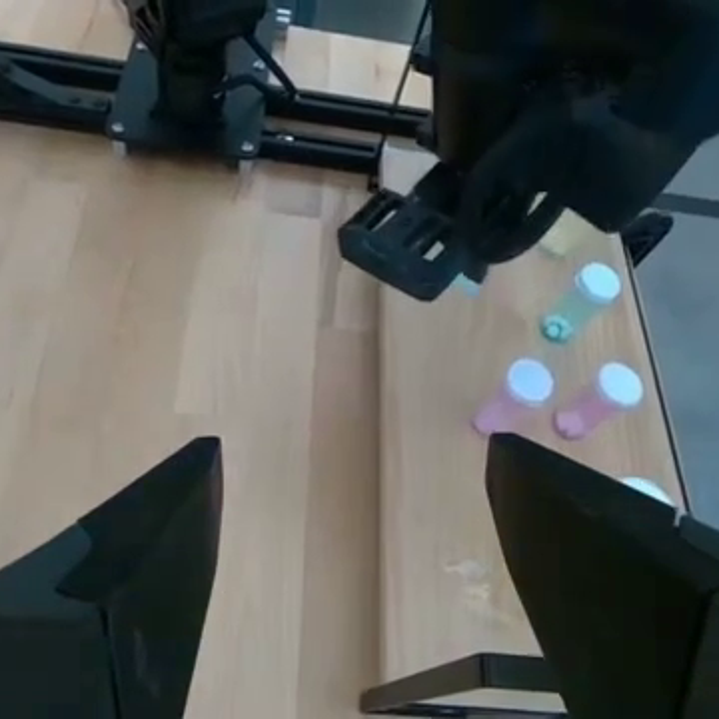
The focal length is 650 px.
How far apart are the jaw tips and the pink bottle near 612,396 in millimetres? Answer in JSON.
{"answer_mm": 306}
